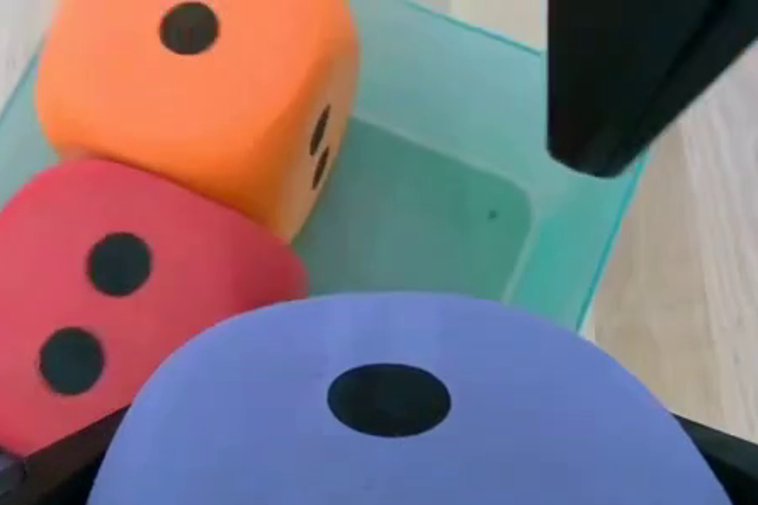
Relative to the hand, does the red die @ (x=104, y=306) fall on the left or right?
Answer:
My answer: left.
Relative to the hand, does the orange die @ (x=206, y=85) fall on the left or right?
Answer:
My answer: left.
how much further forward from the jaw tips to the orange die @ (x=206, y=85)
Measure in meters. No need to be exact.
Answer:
Around 0.06 m forward.
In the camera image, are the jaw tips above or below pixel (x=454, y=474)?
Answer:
The jaw tips appear above pixel (x=454, y=474) in the camera image.
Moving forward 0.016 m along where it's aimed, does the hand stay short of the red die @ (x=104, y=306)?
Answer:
yep
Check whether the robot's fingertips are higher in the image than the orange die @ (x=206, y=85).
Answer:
Nope.
